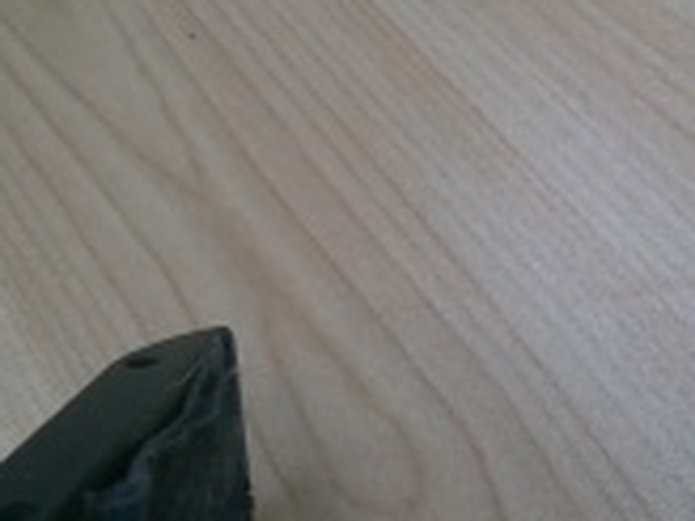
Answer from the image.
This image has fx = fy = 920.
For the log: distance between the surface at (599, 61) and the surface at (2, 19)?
around 3.6 inches
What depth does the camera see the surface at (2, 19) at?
around 6.1 inches
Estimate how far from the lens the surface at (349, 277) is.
around 4.8 inches
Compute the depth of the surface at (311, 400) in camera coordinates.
around 4.4 inches
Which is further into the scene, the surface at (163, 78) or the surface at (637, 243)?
the surface at (163, 78)
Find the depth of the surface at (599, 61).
around 5.3 inches
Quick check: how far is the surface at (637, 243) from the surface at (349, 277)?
around 1.5 inches
